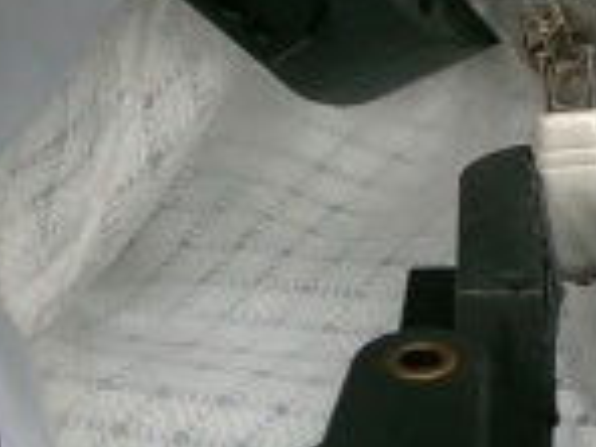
the depth at the spot at x=569, y=102?
1: 4.8 cm 2: 8.7 cm
2
Quick one: depth of the spot at x=151, y=54?
1: 7.6 cm 2: 4.3 cm 3: 2.4 cm 4: 13.6 cm
4
What is the distance between the camera and the spot at x=428, y=328?
1: 7.2 cm 2: 4.0 cm 3: 1.3 cm 4: 2.3 cm
1
Which is nearest the camera out of the spot at x=255, y=22 and the spot at x=199, y=70?
1: the spot at x=199, y=70 2: the spot at x=255, y=22
2
